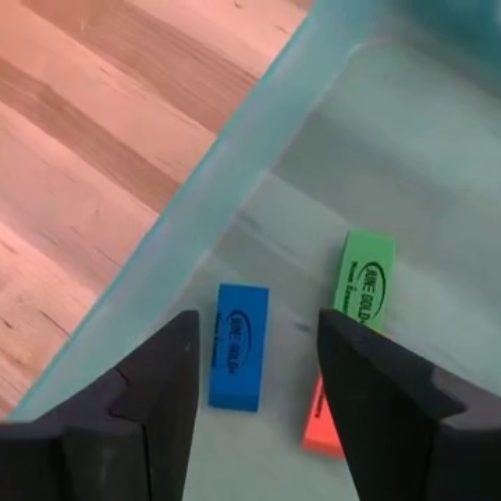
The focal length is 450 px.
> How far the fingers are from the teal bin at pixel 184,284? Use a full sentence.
The separation between the fingertips and the teal bin measures 0.088 meters.
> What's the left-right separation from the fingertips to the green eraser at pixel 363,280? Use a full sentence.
The lateral move that lines the hand up with the green eraser at pixel 363,280 is 0.046 meters right.
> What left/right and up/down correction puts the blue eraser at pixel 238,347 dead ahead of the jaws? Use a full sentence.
The sideways and vertical offset from the gripper's axis to the blue eraser at pixel 238,347 is 0.004 meters left and 0.042 meters down.
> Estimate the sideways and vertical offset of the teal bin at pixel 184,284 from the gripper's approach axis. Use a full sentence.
The alignment correction needed for the teal bin at pixel 184,284 in the gripper's frame is 0.027 meters left and 0.025 meters down.
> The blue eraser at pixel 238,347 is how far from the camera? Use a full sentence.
Looking through the camera, the blue eraser at pixel 238,347 is about 0.179 meters away.
